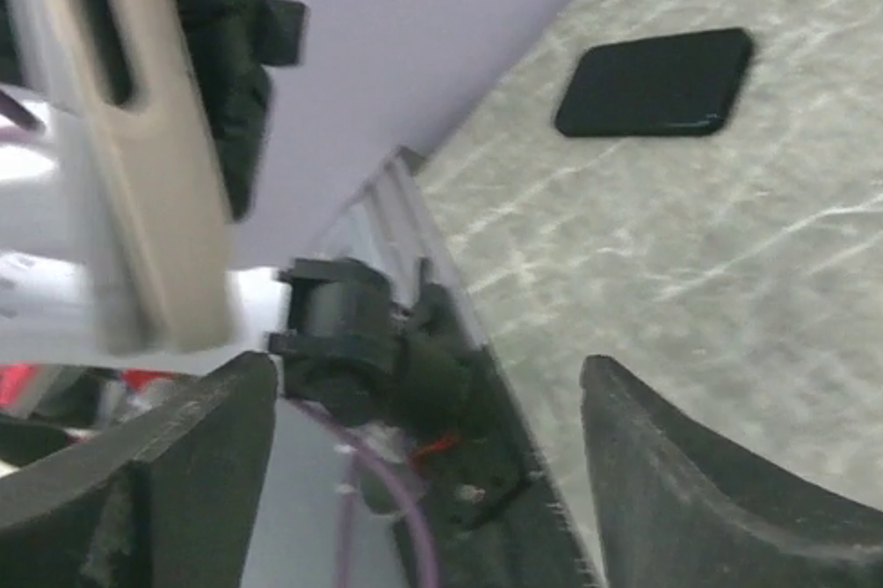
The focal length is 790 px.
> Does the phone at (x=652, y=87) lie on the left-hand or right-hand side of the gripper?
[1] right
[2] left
[1] right
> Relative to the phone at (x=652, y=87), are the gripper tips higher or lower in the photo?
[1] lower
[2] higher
[1] lower
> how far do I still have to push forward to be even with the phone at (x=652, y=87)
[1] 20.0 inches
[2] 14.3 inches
[2] 14.3 inches
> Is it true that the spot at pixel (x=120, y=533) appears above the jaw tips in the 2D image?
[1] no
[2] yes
[1] no
